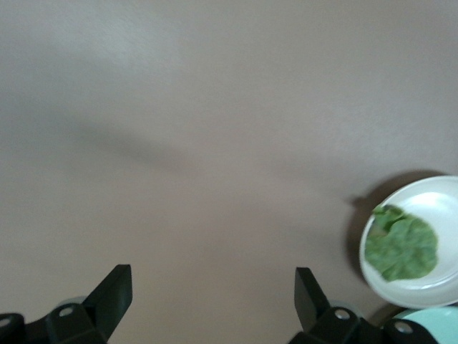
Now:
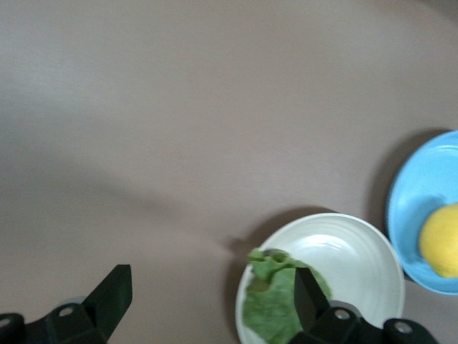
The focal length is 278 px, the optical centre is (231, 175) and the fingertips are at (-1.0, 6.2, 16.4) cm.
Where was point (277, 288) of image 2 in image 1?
[394, 234]
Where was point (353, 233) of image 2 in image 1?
out of view
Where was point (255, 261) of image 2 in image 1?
[378, 215]
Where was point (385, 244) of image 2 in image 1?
out of view
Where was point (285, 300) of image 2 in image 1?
[399, 243]
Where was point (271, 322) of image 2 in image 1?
[386, 259]
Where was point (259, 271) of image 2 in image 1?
[379, 221]
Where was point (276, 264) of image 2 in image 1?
[394, 216]
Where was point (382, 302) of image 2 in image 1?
out of view
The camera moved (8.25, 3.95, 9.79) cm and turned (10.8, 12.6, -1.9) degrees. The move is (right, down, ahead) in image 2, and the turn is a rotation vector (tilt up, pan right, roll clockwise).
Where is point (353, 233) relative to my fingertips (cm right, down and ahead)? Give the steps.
Match in image 1: out of view, so can't triangulate
Depth ≈ 31.3 cm
Right of the camera ≈ 13.9 cm
Down from the camera ≈ 6.7 cm
From the fingertips = (right, down, depth) - fingertips = (13.9, 6.7, 31.3) - (-1.0, 6.2, 16.4) = (14.9, 0.5, 14.9) cm
Would the fingertips close on that exact spot? no
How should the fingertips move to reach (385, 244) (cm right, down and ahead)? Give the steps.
Match in image 1: out of view, so can't triangulate
Depth ≈ 30.8 cm
Right of the camera = (x - centre x) × depth / focal length = (385 - 231) × 30.8 / 278 = 17.1 cm
Down from the camera = (y - centre y) × depth / focal length = (244 - 175) × 30.8 / 278 = 7.6 cm
From the fingertips = (right, down, depth) - fingertips = (17.1, 7.6, 30.8) - (-1.0, 6.2, 16.4) = (18.1, 1.4, 14.4) cm
Would the fingertips close on that exact spot? no
